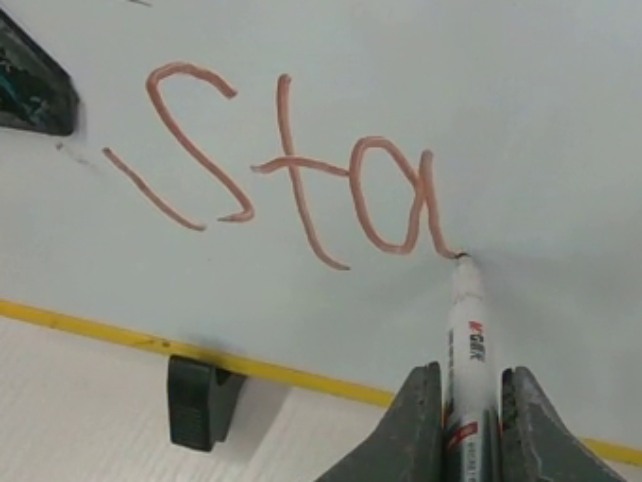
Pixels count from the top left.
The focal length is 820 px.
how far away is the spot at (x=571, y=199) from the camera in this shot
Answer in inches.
Looks like 7.6 inches.
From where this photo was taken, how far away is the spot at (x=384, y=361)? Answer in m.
Depth: 0.238 meters.
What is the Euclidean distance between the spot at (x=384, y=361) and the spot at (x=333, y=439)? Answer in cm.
Somewhere around 4.6 centimeters.
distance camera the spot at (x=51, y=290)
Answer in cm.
About 26.0 centimeters from the camera.
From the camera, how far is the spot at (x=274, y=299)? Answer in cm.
Depth: 23.8 centimeters.
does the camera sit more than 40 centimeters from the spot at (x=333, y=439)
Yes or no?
No
